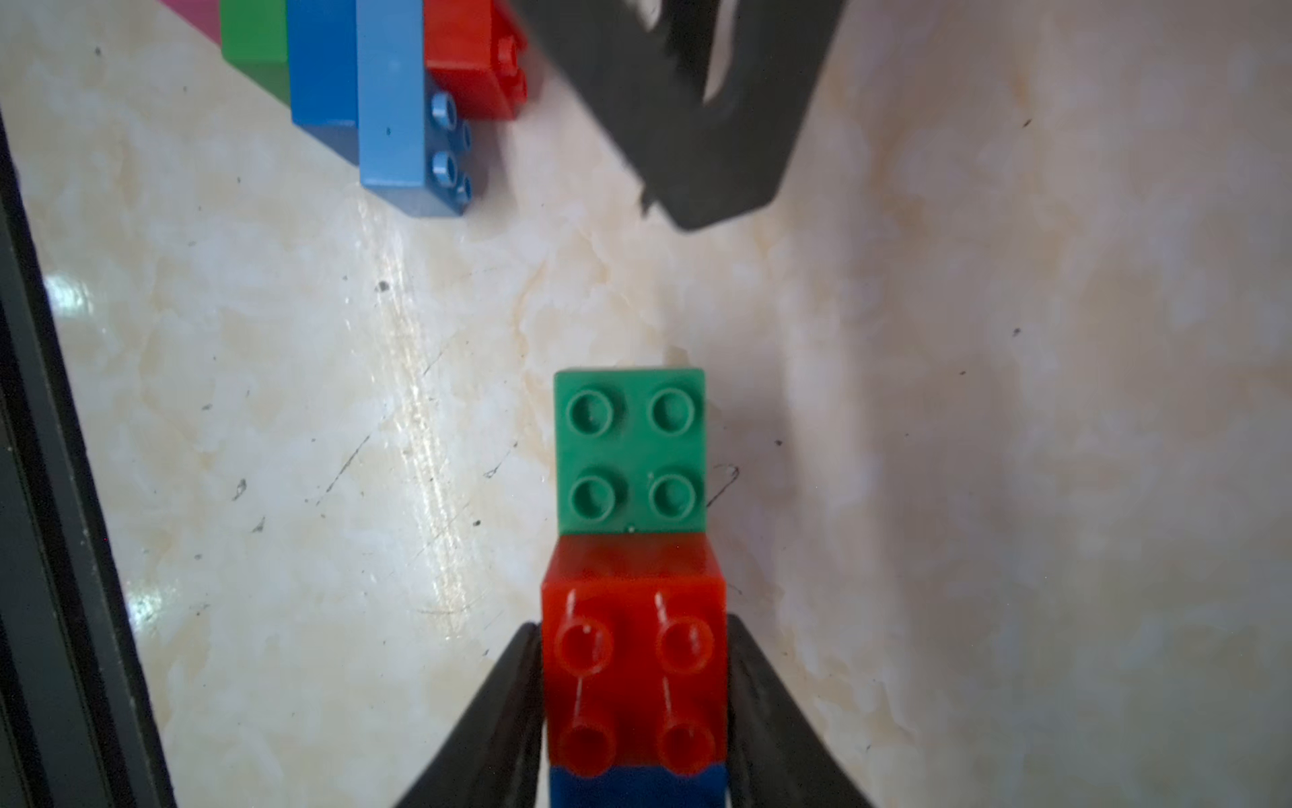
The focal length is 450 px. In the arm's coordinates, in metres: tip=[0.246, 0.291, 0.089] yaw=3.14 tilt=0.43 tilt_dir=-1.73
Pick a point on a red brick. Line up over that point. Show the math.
Red brick: pixel (632, 670)
Where the gripper would land: (634, 649)
Error right in the picture ≈ -0.001 m
Error up in the picture ≈ 0.002 m
Picture right, in the arm's axes = (cos(yaw), sin(yaw)) = (cos(3.14), sin(3.14)) = (-1.000, 0.002)
Picture up, in the arm's axes = (-sin(yaw), cos(yaw)) = (-0.002, -1.000)
Move = error right × picture right + error up × picture up = -0.001 × (-1.000, 0.002) + 0.002 × (-0.002, -1.000) = (0.001, -0.002) m
New position = tip + move = (0.246, 0.291) + (0.001, -0.002) = (0.247, 0.289) m
Distance to move = √(0.001² + (-0.002)²) = 0.002 m
Already lined up (within 0.02 m)? 0.002 < 0.02, so yes
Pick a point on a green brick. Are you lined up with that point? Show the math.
Green brick: pixel (628, 456)
Where the gripper would land: (634, 649)
Error right in the picture ≈ -0.001 m
Error up in the picture ≈ 0.037 m
Picture right, in the arm's axes = (cos(yaw), sin(yaw)) = (cos(3.14), sin(3.14)) = (-1.000, 0.002)
Picture up, in the arm's axes = (-sin(yaw), cos(yaw)) = (-0.002, -1.000)
Move = error right × picture right + error up × picture up = -0.001 × (-1.000, 0.002) + 0.037 × (-0.002, -1.000) = (0.001, -0.037) m
New position = tip + move = (0.246, 0.291) + (0.001, -0.037) = (0.247, 0.254) m
Distance to move = √(0.001² + (-0.037)²) = 0.037 m
Lined up (within 0.02 m)? 0.037 ≥ 0.02, so no
